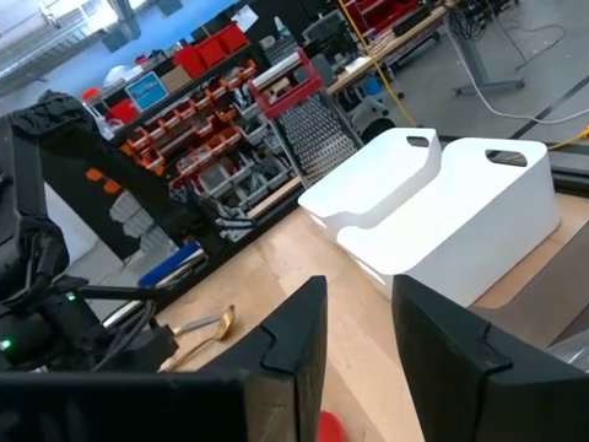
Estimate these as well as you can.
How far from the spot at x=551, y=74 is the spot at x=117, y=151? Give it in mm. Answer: 2984
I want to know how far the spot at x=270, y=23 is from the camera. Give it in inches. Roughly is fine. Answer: 182
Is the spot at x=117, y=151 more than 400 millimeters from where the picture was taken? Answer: yes
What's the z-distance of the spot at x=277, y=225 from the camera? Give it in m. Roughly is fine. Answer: 0.81
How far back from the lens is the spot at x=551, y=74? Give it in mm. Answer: 2617
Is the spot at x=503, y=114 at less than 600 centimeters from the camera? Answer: yes
